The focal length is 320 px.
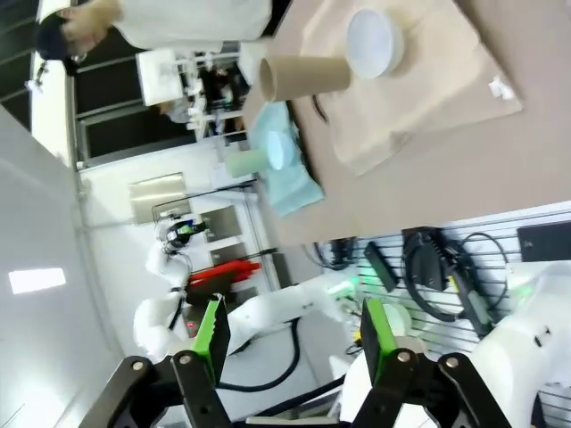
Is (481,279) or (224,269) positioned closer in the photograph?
(481,279)

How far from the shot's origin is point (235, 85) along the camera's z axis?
3.095 meters

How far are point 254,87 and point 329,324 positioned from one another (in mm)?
2751

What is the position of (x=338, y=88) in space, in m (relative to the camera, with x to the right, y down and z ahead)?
(0.099, -0.249, 0.582)

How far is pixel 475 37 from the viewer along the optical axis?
0.953ft

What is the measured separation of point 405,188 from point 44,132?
4.477 meters

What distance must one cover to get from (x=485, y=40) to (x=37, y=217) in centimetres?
322.1

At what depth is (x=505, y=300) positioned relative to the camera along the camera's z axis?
523 millimetres

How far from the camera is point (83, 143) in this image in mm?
3754

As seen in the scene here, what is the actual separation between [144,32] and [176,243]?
0.771 m

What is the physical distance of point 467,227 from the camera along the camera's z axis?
594 millimetres

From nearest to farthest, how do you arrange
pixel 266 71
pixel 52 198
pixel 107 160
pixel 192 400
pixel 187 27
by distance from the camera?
pixel 192 400 < pixel 266 71 < pixel 187 27 < pixel 52 198 < pixel 107 160

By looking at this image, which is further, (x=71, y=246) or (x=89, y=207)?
(x=89, y=207)

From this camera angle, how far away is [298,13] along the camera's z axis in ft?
2.207

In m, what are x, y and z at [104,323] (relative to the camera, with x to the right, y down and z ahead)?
(-2.205, 1.260, 3.363)

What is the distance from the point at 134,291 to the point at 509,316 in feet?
13.471

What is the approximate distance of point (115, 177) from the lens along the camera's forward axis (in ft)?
12.648

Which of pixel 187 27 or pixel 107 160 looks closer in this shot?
pixel 187 27

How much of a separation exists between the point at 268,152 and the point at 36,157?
9.253 feet

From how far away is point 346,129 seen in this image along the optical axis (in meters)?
0.626

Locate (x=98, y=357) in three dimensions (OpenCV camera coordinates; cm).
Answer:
(-200.6, 146.9, 283.1)

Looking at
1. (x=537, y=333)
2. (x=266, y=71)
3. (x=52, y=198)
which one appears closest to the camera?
(x=537, y=333)

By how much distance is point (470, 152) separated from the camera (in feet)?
1.268
